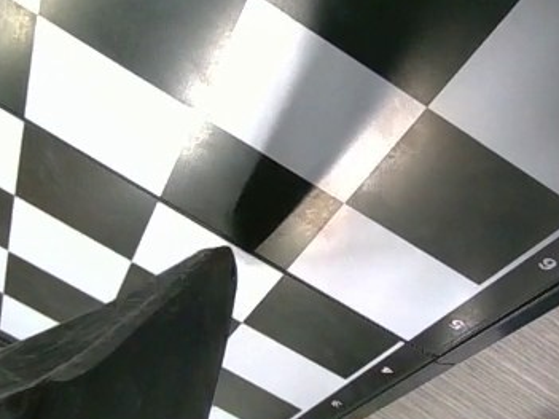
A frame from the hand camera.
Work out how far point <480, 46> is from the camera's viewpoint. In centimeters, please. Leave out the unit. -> 10.0
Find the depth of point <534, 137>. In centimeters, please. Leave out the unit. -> 10.8
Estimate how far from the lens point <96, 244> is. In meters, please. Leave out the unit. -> 0.205
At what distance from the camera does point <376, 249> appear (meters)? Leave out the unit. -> 0.148
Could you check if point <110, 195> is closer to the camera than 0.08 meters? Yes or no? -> No
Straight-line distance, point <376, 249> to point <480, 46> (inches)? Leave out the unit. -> 2.3
